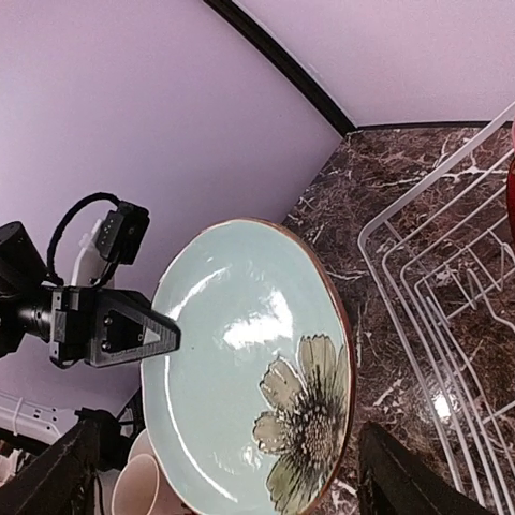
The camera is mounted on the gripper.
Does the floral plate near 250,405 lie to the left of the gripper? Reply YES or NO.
NO
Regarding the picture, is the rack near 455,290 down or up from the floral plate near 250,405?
up
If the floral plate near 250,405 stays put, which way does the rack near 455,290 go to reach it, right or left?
left
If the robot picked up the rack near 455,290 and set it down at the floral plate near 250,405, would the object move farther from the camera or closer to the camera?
closer
